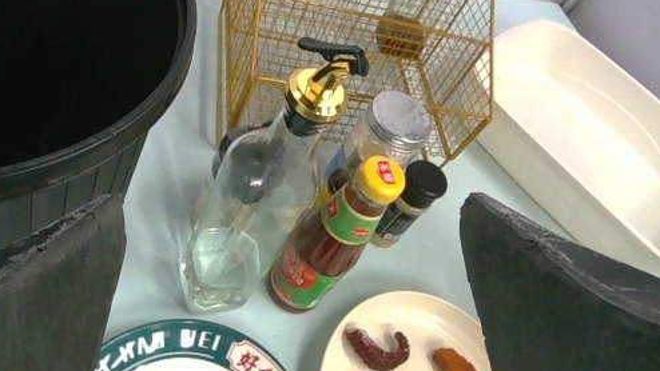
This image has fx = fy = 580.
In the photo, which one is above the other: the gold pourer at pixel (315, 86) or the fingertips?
the gold pourer at pixel (315, 86)
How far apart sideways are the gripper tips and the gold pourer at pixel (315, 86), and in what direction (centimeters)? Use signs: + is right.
+1.1
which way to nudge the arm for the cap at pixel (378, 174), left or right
right
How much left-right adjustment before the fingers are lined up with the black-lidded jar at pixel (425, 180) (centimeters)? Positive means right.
+11.7
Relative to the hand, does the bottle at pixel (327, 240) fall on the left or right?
right
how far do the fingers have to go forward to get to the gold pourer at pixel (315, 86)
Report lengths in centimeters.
13.8
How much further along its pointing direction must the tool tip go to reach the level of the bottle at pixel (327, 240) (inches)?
5.3
